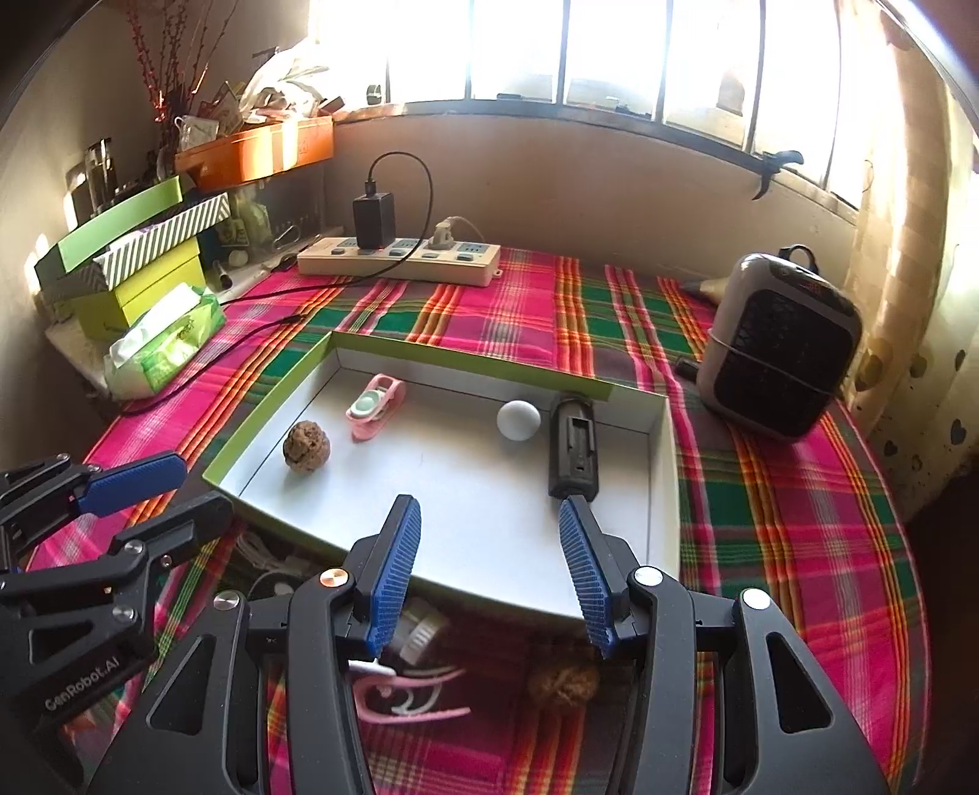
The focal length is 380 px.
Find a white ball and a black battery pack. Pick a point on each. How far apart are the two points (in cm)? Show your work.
White ball: at (519, 419), depth ≈ 22.1 cm
Black battery pack: at (572, 449), depth ≈ 20.2 cm
Difference across the image ≈ 3.2 cm
Depth difference = 22.1 - 20.2 = 1.9 cm
Distance = √(difference across the image² + depth difference²) = √(3.2² + 1.9²) = 3.7 cm
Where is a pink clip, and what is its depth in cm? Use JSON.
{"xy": [373, 403], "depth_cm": 22.1}
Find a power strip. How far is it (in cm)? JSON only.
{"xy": [396, 251], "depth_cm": 39.7}
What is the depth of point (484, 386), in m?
0.249
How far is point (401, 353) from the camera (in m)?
0.251
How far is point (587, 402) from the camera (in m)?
0.230
